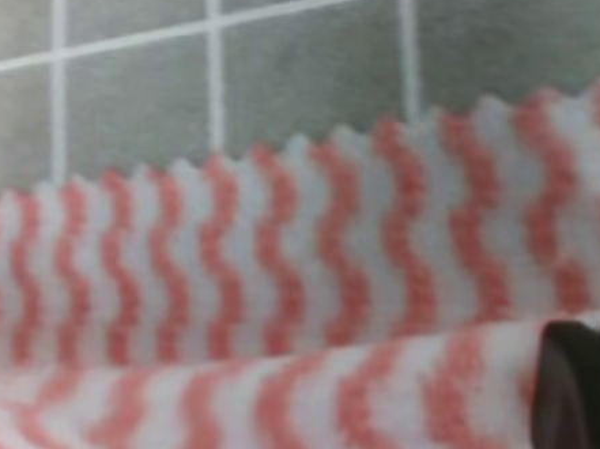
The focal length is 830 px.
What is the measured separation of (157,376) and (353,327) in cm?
4.5

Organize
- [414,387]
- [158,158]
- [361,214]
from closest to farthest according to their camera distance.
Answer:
[414,387] → [361,214] → [158,158]

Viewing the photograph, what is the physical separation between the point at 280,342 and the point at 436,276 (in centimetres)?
3.7

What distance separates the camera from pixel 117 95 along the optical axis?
8.13 inches

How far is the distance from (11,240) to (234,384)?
0.080 m

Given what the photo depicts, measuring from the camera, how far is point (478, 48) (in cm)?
16.9

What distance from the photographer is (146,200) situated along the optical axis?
19.7cm

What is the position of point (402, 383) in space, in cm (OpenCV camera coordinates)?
(1.9, 2.9, 15.3)

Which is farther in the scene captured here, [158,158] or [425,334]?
[158,158]

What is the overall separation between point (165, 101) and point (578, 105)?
95 mm

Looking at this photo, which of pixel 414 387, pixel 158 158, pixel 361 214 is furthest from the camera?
pixel 158 158

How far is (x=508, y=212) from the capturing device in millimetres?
162

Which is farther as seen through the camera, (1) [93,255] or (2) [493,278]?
(1) [93,255]

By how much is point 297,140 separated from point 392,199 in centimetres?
2.6

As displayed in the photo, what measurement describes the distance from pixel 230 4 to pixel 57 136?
0.190ft

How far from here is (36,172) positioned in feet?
0.705

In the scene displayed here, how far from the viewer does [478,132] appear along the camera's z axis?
0.545ft

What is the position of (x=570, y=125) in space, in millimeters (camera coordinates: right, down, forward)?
(51, -19, 159)

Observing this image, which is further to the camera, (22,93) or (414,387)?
(22,93)

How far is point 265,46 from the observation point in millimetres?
190

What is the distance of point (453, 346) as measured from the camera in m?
0.155

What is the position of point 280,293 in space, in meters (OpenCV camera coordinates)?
(-0.004, 0.015, 0.180)

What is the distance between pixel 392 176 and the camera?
0.172 m
